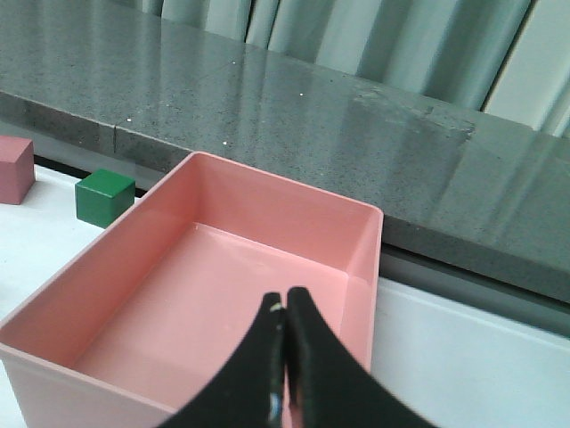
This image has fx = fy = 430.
Query: From the camera's point of view, is the point at (219,16) or the point at (39,332) farther away?
Result: That's the point at (219,16).
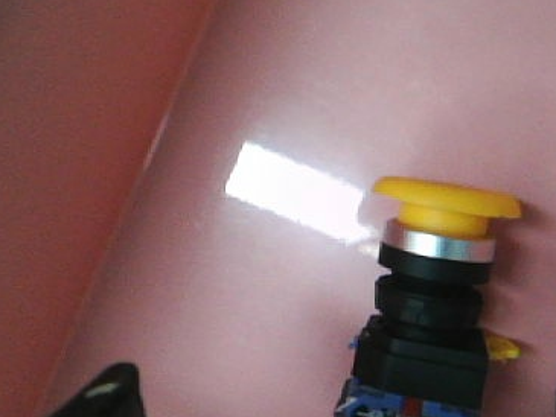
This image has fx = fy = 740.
Query: From the camera's point of view, is the point at (142,190) or the point at (451,394) farther away?
Result: That's the point at (142,190).
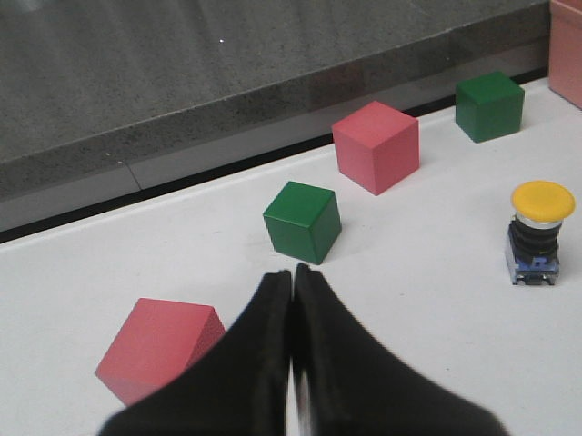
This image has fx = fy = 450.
Query: From the camera's point of view, is the point at (459,197) or the point at (124,419) farther away?
Result: That's the point at (459,197).
